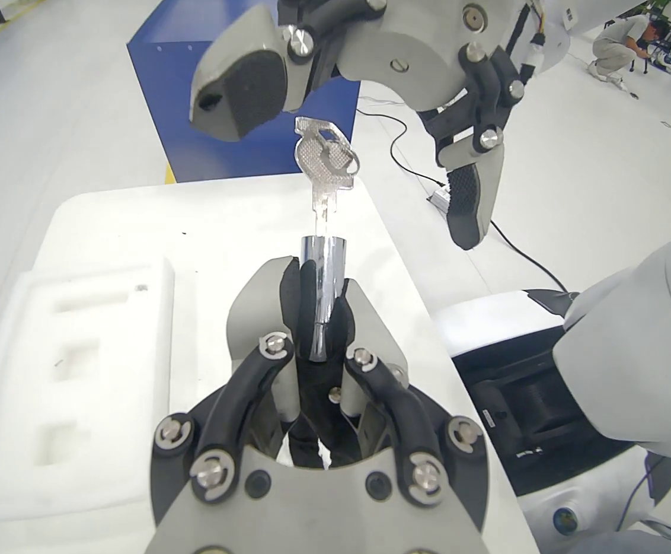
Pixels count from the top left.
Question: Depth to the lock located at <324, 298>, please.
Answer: 11.2 cm

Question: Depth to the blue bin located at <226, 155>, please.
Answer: 60.6 cm

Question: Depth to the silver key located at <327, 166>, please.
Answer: 12.8 cm

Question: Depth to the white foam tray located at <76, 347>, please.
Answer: 31.4 cm

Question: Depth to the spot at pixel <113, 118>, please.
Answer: 172.6 cm

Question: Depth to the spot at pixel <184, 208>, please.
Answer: 51.8 cm

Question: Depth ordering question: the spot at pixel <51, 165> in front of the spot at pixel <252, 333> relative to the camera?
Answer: nope

